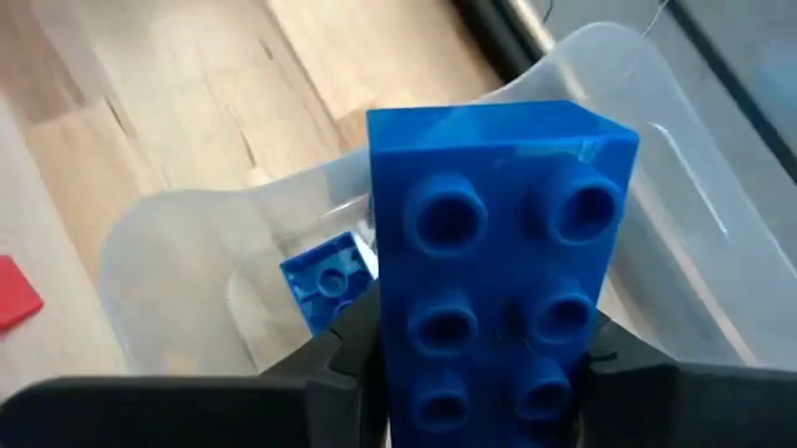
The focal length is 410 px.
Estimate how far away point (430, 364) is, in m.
0.07
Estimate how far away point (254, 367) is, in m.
0.18
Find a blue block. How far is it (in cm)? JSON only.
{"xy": [499, 176], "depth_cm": 5.3}
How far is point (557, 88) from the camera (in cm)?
16.5
